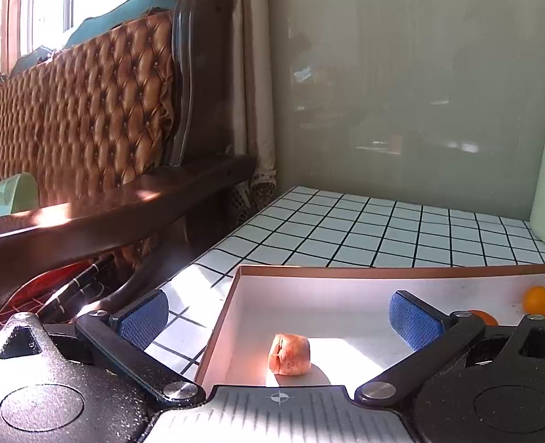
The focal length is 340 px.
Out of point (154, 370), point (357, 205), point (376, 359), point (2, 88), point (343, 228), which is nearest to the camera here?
point (154, 370)

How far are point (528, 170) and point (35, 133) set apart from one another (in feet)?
3.740

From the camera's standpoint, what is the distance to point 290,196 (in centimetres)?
59.7

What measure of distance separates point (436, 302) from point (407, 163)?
1.151 ft

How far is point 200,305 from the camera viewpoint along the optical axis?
31.7cm

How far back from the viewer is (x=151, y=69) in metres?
0.514

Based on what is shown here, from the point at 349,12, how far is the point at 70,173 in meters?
0.645

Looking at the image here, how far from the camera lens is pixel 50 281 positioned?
505mm

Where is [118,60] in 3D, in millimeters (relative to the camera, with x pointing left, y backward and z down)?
(297, -547, -306)

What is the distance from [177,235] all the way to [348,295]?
0.325 metres

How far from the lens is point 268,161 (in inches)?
25.92

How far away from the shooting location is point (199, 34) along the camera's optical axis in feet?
1.613

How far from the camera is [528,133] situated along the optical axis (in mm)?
442

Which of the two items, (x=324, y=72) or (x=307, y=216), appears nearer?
(x=307, y=216)

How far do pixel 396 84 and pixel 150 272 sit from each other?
52.0 cm

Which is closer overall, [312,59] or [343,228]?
[343,228]

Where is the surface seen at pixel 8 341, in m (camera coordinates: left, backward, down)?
(0.073, -0.068, 0.034)

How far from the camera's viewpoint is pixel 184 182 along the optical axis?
45.0 cm

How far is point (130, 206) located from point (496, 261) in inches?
18.09

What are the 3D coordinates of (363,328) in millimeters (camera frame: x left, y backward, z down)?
(-78, -273, 92)

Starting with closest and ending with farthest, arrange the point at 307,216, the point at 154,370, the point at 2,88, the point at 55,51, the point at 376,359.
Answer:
the point at 154,370
the point at 376,359
the point at 307,216
the point at 55,51
the point at 2,88

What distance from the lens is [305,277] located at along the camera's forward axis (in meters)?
0.290

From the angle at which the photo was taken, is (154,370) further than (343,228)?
No
